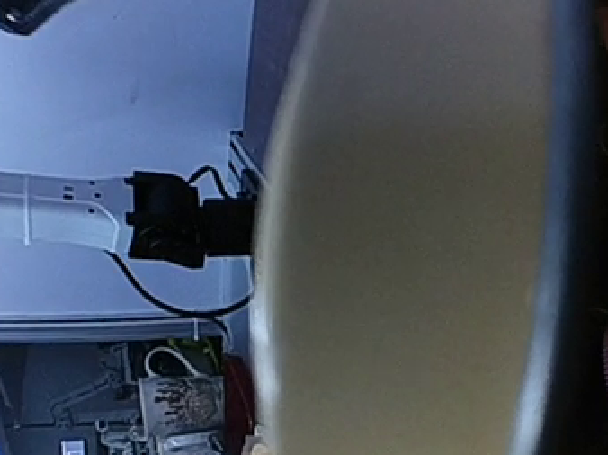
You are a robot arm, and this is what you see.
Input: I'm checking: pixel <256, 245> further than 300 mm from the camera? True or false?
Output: true
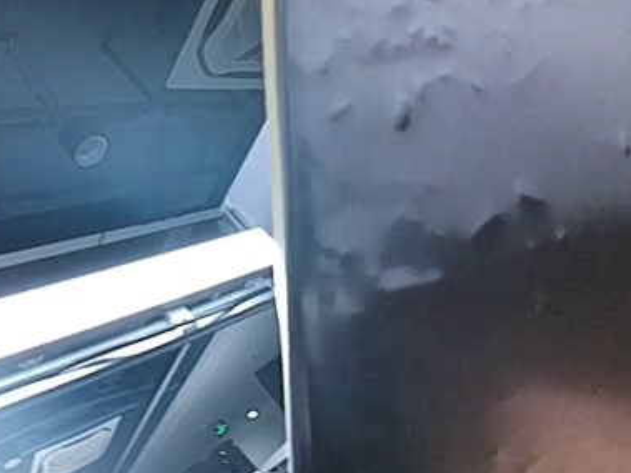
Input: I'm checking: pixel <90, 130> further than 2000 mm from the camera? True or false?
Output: true
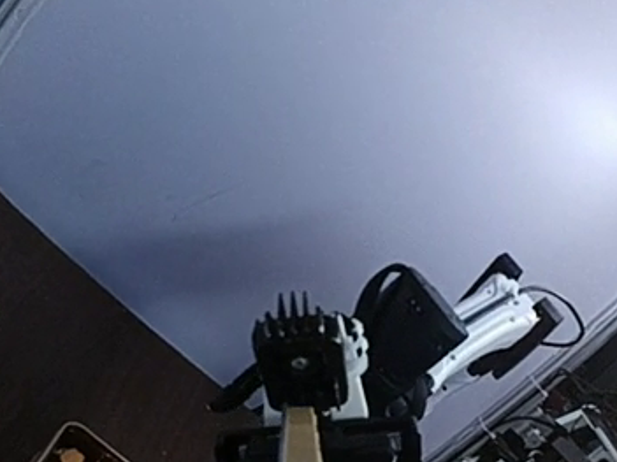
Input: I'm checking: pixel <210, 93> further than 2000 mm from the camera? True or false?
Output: false
